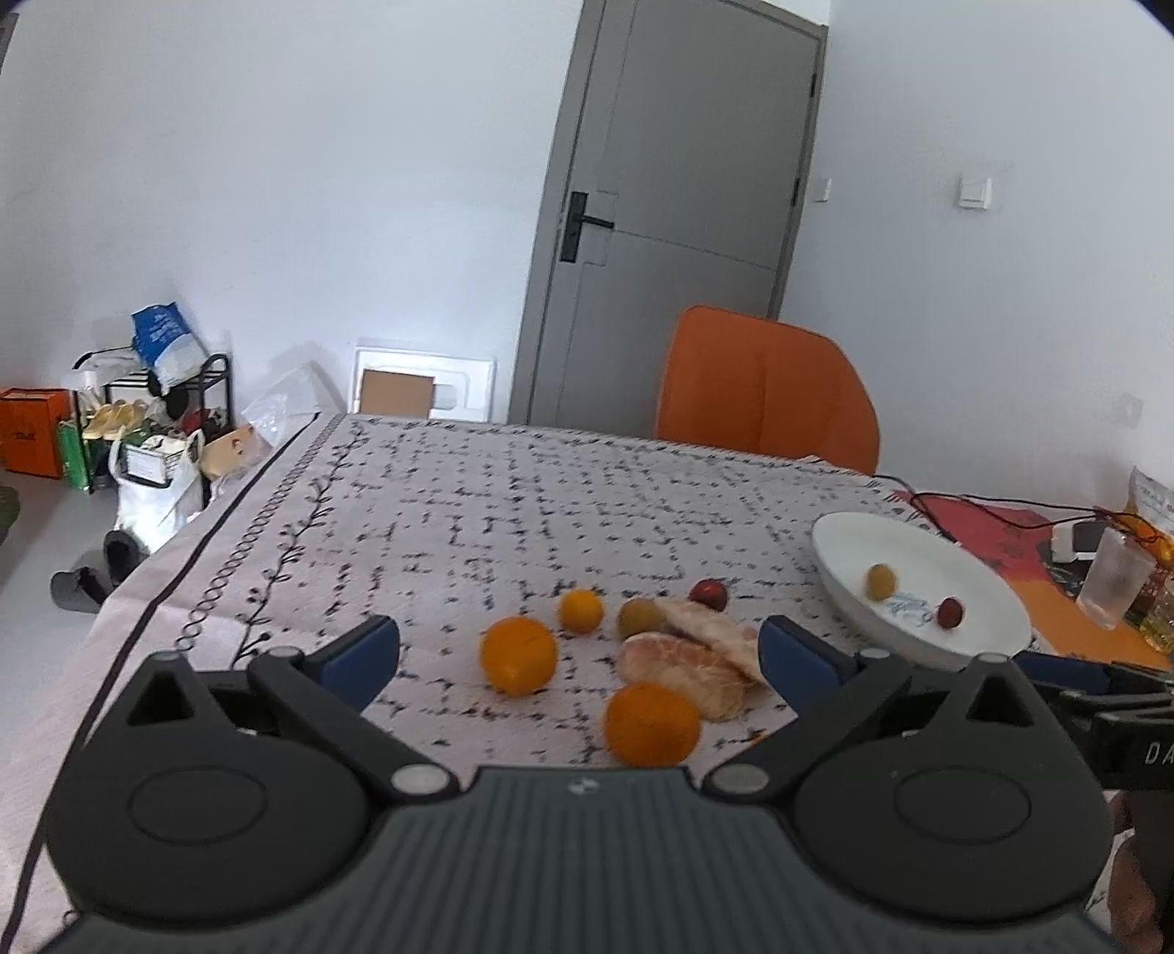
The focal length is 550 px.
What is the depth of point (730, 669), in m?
0.27
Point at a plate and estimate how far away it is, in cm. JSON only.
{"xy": [931, 568], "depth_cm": 41.4}
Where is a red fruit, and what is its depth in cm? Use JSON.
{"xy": [711, 594], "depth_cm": 32.9}
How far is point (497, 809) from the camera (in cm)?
5.4
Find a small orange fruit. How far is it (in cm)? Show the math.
Pixel: (519, 650)
Edges: (519, 617), (519, 696)
Size in the image = 696 - 617 = 79 px
True size ≈ 3.8 cm
Depth = focal length * true size / size in the image = 550 * 3.8 / 79 = 26.5 cm
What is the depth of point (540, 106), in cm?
140.3
